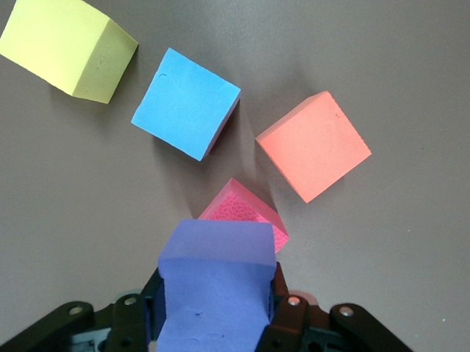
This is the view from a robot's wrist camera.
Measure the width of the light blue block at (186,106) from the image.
Probably around 2.3 inches.
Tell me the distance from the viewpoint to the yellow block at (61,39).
About 7.8 inches.
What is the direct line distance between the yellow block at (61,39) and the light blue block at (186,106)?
roughly 3.9 inches
